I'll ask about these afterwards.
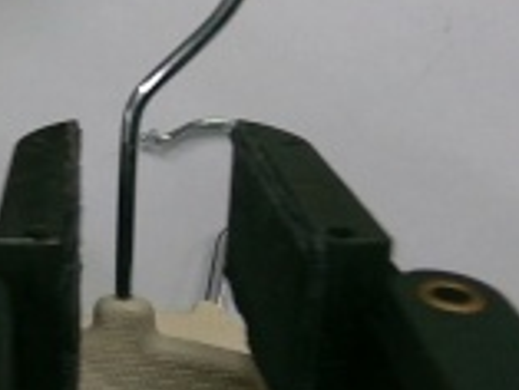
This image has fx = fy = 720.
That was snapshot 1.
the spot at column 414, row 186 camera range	26.1 cm
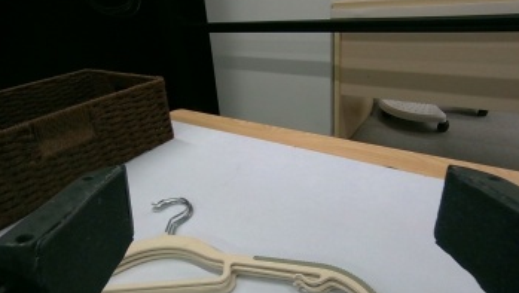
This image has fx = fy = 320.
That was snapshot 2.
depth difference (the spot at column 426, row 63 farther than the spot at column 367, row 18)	25.4 cm
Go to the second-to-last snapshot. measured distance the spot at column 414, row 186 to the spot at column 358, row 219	18.3 cm
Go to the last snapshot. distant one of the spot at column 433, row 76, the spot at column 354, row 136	The spot at column 354, row 136
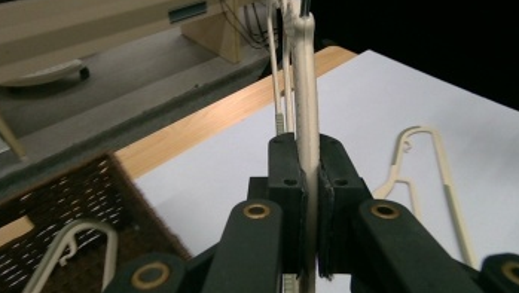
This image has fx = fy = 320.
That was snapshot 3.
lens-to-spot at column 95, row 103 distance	162.7 cm
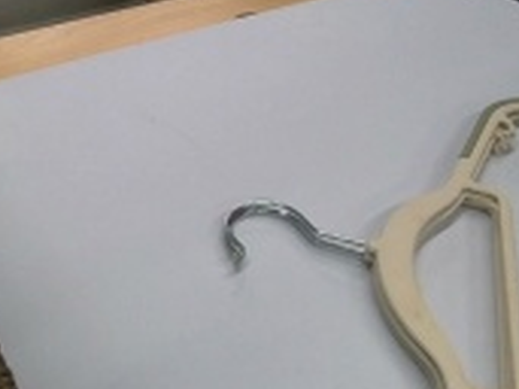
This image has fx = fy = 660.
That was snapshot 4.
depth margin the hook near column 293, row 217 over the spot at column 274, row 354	7.2 cm
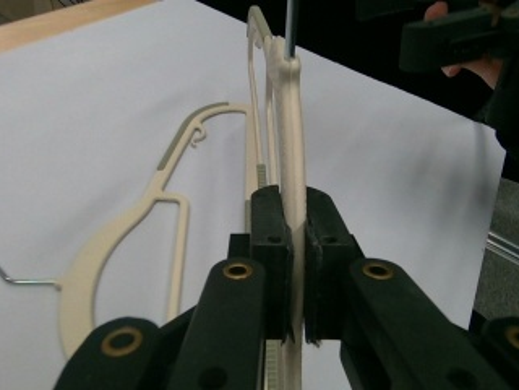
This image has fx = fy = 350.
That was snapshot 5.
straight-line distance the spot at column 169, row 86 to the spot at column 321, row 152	17.4 cm
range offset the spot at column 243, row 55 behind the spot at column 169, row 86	6.9 cm
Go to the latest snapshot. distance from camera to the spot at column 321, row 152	33.8 cm
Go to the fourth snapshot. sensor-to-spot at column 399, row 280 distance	36.4 cm
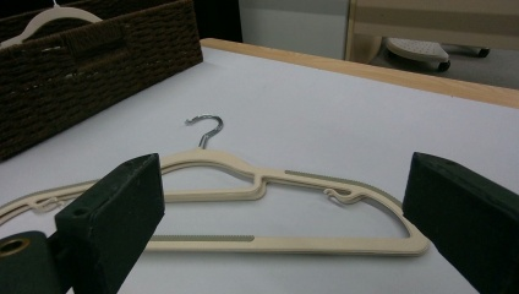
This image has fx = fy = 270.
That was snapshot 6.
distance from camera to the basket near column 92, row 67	38.8 cm
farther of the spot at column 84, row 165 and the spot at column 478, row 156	The spot at column 84, row 165
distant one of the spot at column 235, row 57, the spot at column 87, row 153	The spot at column 235, row 57
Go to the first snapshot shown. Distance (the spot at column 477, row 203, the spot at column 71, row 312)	20.4 cm
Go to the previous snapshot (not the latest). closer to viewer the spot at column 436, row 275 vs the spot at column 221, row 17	The spot at column 436, row 275
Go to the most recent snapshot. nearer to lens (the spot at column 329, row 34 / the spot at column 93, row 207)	The spot at column 93, row 207
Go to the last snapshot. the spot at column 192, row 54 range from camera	51.8 cm
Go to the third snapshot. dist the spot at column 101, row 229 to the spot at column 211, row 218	12.9 cm
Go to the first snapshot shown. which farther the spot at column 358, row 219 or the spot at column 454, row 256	The spot at column 454, row 256
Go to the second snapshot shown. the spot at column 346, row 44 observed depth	148.8 cm
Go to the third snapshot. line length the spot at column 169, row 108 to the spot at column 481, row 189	141.8 cm
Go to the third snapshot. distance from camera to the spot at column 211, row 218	42.3 cm
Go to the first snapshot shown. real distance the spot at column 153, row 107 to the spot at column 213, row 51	4.0 cm
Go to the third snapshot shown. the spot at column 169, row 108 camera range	161.7 cm
